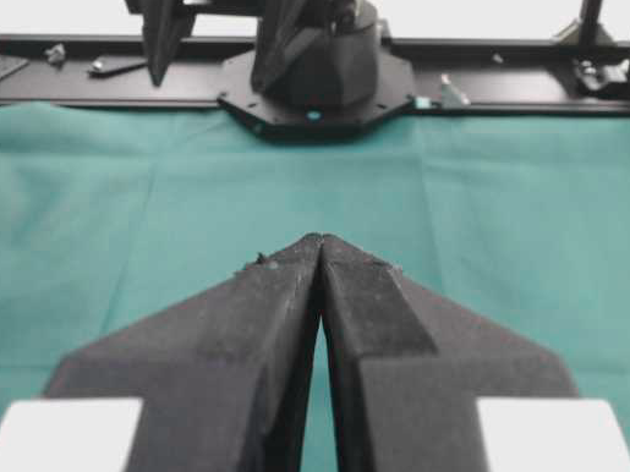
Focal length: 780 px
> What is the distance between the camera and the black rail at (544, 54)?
around 83.5 centimetres
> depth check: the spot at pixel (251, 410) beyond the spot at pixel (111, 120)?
no
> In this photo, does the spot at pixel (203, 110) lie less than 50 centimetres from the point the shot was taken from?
no
